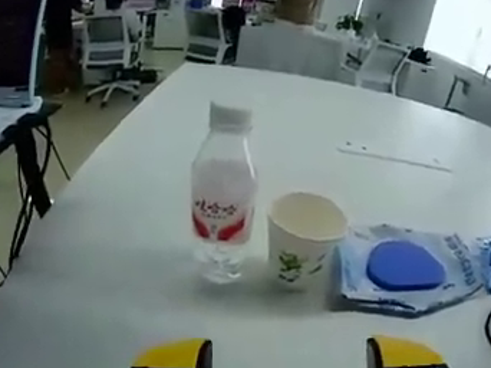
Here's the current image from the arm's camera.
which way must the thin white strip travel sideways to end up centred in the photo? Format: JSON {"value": "left"}
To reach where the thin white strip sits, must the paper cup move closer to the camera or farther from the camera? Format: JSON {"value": "farther"}
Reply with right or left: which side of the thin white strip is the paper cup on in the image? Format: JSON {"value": "left"}
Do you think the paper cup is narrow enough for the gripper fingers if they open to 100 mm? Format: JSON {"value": true}
